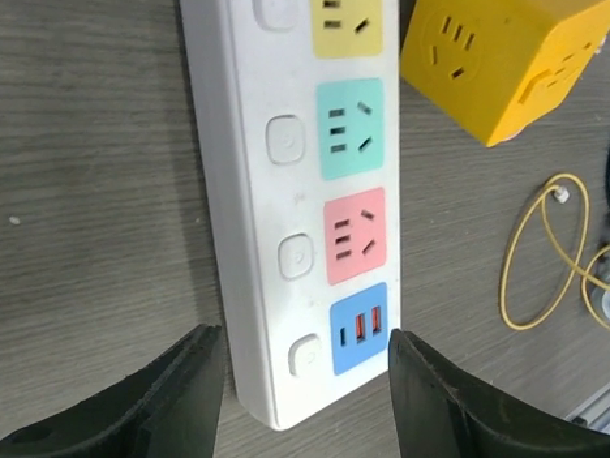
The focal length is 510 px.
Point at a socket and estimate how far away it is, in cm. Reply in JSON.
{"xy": [351, 105], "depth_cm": 18.6}
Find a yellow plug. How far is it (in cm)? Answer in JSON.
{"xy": [505, 34], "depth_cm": 18.7}
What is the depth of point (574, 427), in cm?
7.7
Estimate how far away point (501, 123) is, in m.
0.208
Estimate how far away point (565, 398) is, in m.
0.504
